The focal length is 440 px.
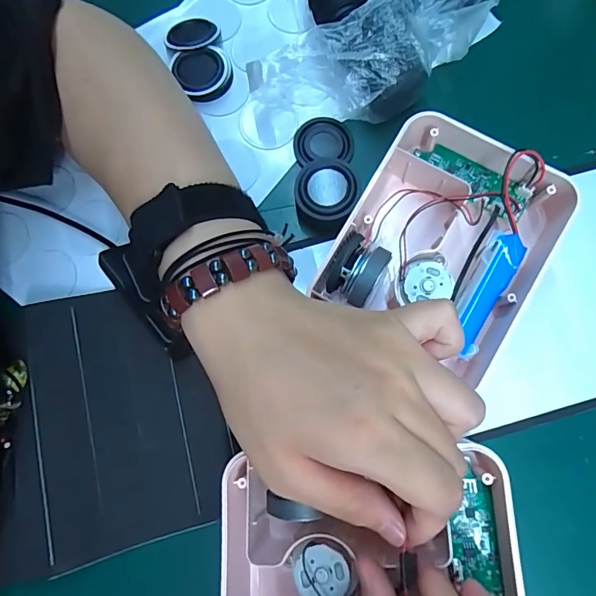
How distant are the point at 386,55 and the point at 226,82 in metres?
0.11

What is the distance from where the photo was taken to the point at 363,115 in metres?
0.27

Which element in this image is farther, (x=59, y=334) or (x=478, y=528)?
(x=59, y=334)

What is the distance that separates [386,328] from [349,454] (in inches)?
2.11

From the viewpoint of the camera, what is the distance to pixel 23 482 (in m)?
0.25

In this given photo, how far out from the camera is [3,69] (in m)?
0.22

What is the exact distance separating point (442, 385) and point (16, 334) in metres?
0.24

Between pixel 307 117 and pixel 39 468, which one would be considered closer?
pixel 39 468

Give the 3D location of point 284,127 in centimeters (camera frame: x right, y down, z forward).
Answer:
(-0.8, -11.5, 28.7)

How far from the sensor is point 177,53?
291 millimetres

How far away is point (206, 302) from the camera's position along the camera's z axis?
0.603ft

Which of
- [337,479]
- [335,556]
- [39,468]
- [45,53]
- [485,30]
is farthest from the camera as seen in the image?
[485,30]

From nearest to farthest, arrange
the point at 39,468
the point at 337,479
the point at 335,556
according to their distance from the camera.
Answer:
the point at 337,479 → the point at 335,556 → the point at 39,468

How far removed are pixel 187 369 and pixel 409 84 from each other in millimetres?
213

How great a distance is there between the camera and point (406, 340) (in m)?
0.18

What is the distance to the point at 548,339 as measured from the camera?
30.9 cm

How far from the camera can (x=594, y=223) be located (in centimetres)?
28.0

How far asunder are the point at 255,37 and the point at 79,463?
0.29 metres

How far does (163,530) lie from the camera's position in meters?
0.25

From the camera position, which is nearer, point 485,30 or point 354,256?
point 354,256

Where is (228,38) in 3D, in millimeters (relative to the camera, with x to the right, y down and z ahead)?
(-48, -183, 301)

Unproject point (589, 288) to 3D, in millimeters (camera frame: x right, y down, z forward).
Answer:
(203, -7, 291)
